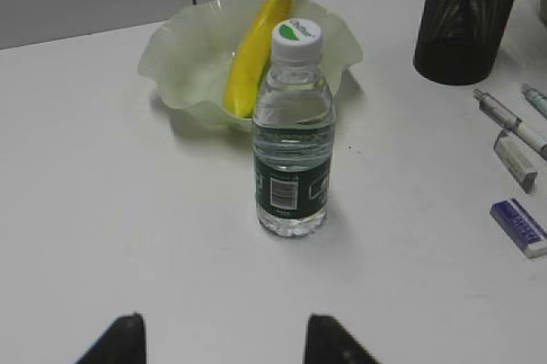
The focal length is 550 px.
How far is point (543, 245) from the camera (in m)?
0.416
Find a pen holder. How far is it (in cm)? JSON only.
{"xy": [465, 17], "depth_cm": 52.1}
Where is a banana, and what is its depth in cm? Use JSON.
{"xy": [259, 36], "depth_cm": 56.9}
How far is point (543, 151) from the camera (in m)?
0.487
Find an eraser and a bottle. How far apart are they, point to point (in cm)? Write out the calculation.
Eraser: pixel (521, 228), depth ≈ 42.6 cm
Bottle: pixel (292, 136), depth ≈ 37.6 cm
Gap across the image ≈ 19.2 cm
Depth gap = 42.6 - 37.6 = 5.0 cm
Straight-line distance = sqrt(gap across the image^2 + depth gap^2) = sqrt(19.2^2 + 5.0^2) = 19.8 cm
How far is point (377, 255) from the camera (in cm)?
43.4
